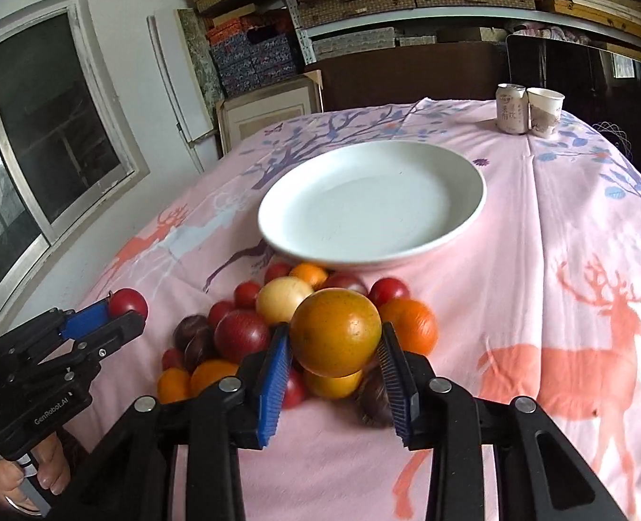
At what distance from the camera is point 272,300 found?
199mm

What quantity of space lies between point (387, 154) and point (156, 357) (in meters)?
0.39

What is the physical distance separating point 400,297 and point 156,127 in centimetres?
152.6

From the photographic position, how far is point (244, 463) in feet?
0.50

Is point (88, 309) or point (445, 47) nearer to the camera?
point (88, 309)

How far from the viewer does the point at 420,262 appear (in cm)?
25.4

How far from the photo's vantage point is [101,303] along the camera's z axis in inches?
6.69

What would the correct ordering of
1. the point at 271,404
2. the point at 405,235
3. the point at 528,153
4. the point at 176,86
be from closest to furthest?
1. the point at 271,404
2. the point at 405,235
3. the point at 528,153
4. the point at 176,86

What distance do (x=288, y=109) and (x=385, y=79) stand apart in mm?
495

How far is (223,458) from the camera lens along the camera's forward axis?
0.05 metres

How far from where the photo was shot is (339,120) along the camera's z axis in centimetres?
65.4

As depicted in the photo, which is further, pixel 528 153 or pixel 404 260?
pixel 528 153

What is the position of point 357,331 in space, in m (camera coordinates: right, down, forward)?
(0.014, 0.026, 0.104)

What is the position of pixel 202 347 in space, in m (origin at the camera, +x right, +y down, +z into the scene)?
(-0.089, 0.065, 0.200)

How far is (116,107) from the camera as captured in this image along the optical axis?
1006 millimetres

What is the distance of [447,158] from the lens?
0.33m

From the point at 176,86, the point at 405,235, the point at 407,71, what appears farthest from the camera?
the point at 176,86

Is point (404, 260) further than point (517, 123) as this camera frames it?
No

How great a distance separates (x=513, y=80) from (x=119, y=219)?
5.851 feet

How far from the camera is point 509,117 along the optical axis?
0.40 meters

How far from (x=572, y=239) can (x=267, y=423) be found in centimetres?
30.1

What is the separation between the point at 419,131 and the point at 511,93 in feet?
0.65

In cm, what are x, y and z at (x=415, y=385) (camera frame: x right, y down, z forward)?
(2.7, 3.6, 7.5)
